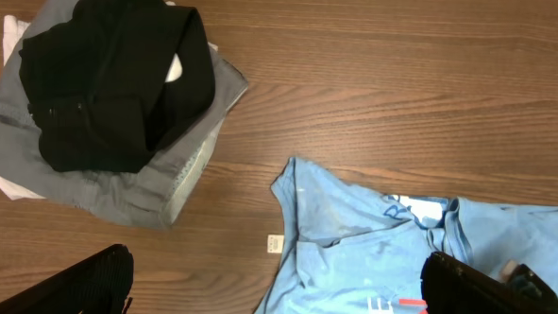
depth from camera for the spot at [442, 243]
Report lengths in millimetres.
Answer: 437 mm
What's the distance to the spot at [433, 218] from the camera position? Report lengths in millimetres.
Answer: 449 mm
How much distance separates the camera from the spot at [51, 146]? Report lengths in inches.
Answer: 13.6 in
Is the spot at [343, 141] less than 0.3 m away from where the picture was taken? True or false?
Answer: false
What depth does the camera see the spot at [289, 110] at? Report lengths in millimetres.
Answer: 467 mm
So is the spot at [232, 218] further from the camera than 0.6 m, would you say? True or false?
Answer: false
